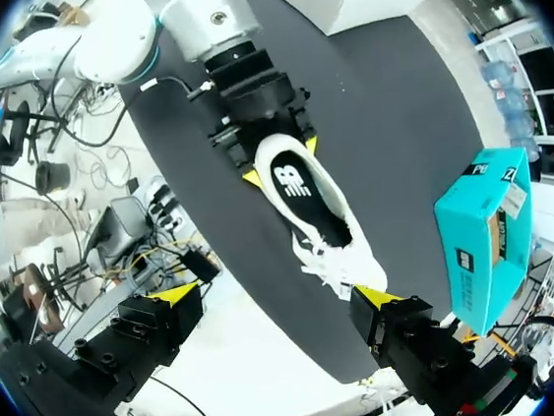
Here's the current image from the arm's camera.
viewer distance to the spot at <227, 214>:
344 millimetres
the spot at <128, 148> distance from lens:
1031 millimetres
excess range of the spot at <110, 161> relative to the spot at <389, 287>:
655 millimetres
Distance (the spot at <317, 308>, the spot at <391, 101>):
435 millimetres
the spot at <415, 284> depth estimate:
383 millimetres
the spot at <317, 308> z-depth:
377 millimetres
the spot at <391, 101> depth:
323 millimetres
